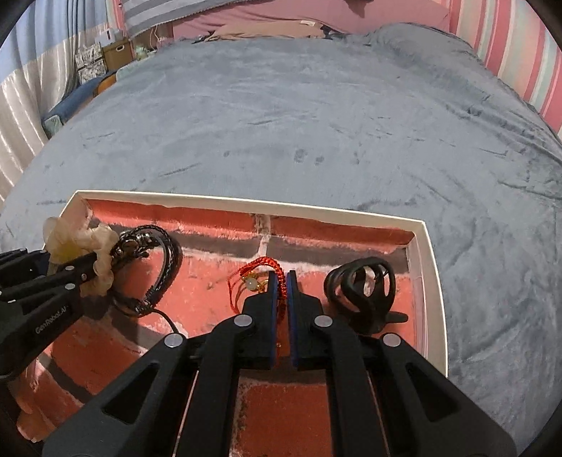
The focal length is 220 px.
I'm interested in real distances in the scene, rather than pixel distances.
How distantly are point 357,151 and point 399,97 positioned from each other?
286 mm

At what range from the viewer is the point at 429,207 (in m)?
0.19

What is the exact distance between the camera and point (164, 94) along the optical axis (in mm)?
370

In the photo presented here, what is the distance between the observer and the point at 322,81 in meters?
0.38

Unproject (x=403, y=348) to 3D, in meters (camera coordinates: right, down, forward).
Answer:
(0.043, 0.042, 0.060)

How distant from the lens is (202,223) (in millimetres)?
171

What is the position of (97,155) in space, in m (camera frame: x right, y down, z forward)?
(-0.299, -0.117, 0.252)

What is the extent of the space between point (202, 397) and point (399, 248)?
0.554ft

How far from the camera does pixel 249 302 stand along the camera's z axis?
94 mm

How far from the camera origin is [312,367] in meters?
0.07

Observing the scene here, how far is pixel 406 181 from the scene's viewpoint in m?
0.21

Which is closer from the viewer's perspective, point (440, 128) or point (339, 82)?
point (440, 128)

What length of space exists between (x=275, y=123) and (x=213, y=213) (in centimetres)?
16.8

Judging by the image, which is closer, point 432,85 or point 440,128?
point 440,128

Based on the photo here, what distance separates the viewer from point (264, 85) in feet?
1.16

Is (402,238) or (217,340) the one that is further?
(402,238)

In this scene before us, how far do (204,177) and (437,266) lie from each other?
0.770 ft
